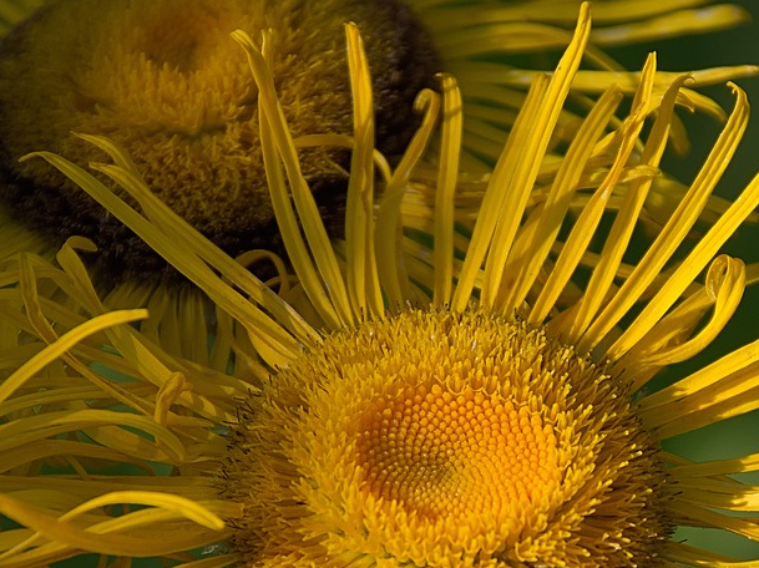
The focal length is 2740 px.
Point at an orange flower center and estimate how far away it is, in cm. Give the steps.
Pixel: (445, 490)
Opposite edges: (222, 481), (662, 500)
Size in pixels = √((662 − 222)² + (500 − 481)²) = 440 px
Actual size ≈ 2.9 cm
Depth = focal length × actual size / size in pixels = 2740 × 2.9 / 440 = 18.1 cm
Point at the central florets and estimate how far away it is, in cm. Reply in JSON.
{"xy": [188, 91], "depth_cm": 19.5}
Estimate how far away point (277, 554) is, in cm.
17.9
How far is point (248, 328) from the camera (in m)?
0.188
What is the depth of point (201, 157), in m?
0.194
